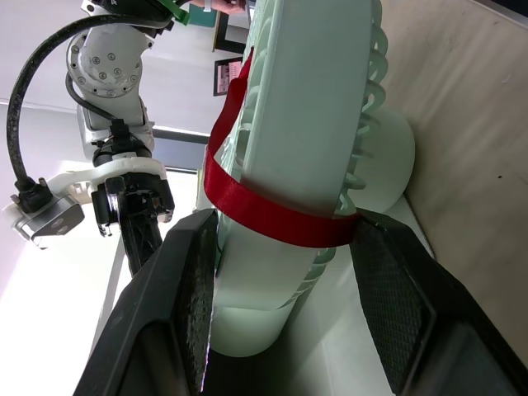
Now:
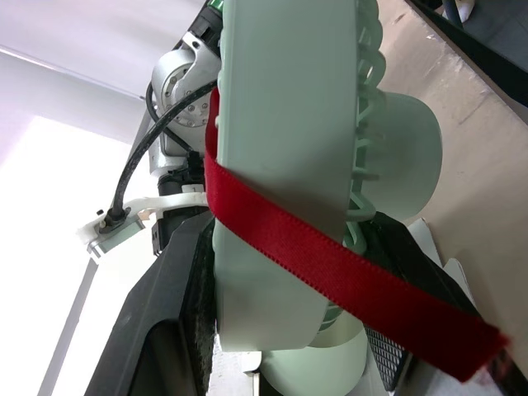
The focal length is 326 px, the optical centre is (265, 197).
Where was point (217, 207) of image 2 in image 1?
on the gripper
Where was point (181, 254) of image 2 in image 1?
on the gripper
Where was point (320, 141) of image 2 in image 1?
moved
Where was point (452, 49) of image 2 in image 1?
out of view
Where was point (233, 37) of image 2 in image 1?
moved
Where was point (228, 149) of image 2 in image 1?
moved
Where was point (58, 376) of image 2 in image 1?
out of view
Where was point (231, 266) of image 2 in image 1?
moved
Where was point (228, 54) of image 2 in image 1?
moved
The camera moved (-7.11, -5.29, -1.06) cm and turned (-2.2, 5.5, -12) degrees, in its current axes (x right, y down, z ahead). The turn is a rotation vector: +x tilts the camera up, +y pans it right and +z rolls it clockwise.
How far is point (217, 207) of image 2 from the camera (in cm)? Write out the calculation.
Match in image 1: it moves with the camera, so can't triangulate
Depth by eye: about 6.2 cm
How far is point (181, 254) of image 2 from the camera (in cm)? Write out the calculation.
Match in image 1: it moves with the camera, so can't triangulate
Depth by eye: about 6.5 cm
